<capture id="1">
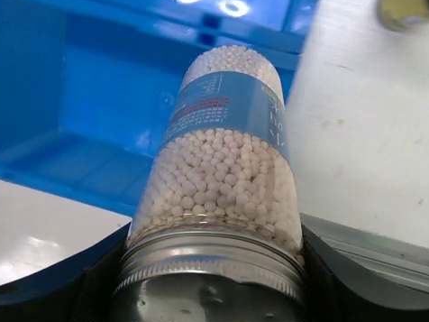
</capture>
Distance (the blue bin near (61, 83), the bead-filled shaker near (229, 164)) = 12.3 inches
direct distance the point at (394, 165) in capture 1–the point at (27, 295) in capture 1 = 14.0 inches
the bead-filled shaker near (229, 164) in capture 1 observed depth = 4.5 inches
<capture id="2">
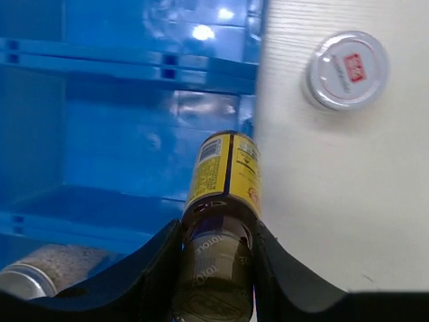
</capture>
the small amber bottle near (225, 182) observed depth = 6.6 inches
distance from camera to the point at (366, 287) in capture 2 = 15.4 inches
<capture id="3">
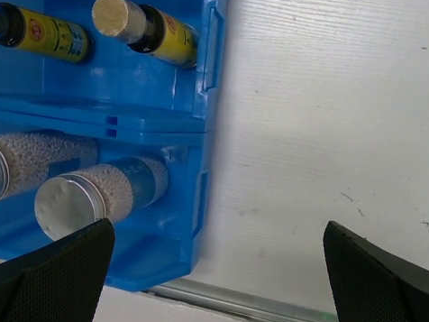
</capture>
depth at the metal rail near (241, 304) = 16.7 inches
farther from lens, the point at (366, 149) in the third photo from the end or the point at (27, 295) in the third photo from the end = The point at (366, 149) in the third photo from the end
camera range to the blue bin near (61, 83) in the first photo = 14.7 inches
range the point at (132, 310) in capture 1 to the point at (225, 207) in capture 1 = 1.5 inches
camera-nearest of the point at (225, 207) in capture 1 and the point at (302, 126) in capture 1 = The point at (225, 207) in capture 1
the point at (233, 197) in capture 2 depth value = 6.2 inches
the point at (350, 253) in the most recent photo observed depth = 4.4 inches
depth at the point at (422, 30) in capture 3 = 13.0 inches
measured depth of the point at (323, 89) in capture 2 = 11.1 inches
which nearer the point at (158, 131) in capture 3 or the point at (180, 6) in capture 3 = The point at (158, 131) in capture 3
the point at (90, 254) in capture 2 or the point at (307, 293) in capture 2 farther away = The point at (90, 254) in capture 2
